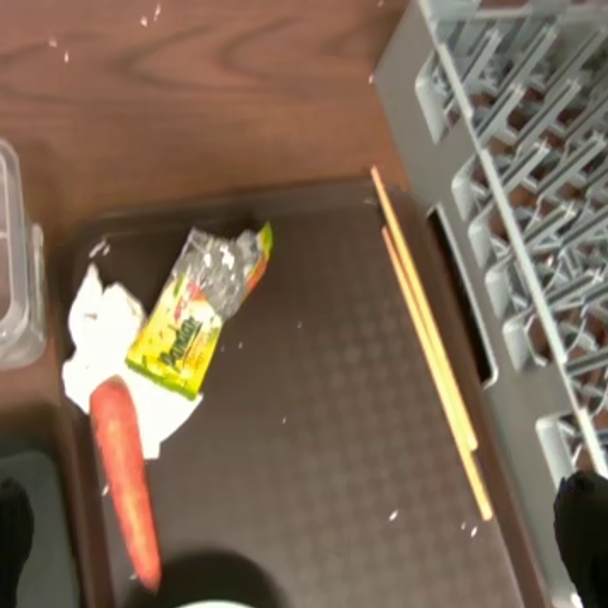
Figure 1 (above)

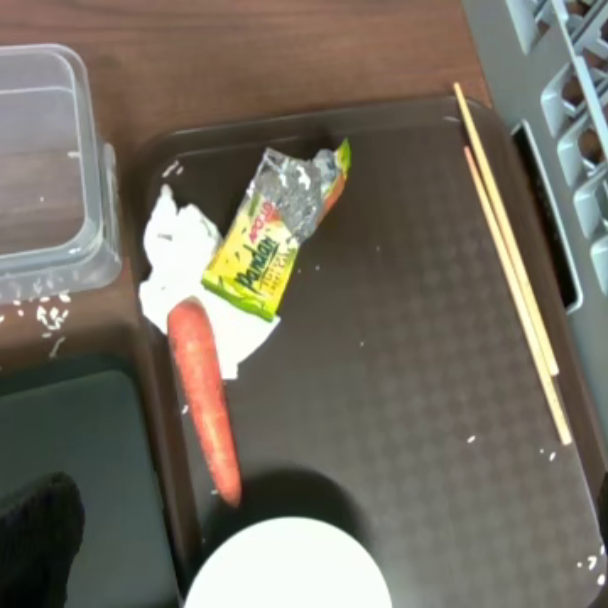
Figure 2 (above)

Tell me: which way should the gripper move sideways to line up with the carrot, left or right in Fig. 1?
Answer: left
